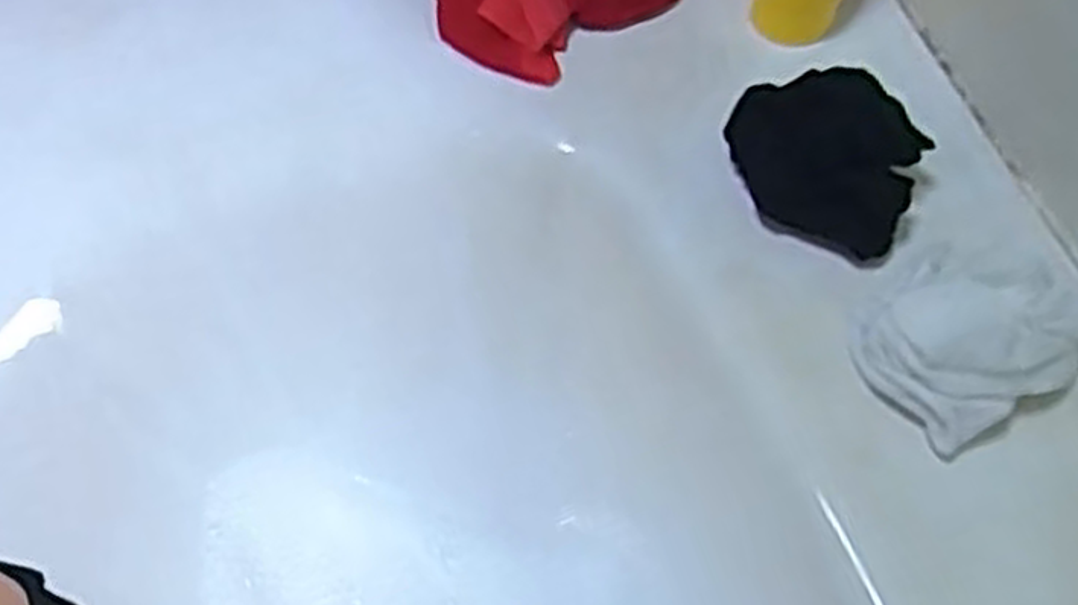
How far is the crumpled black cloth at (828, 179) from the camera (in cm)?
48.2
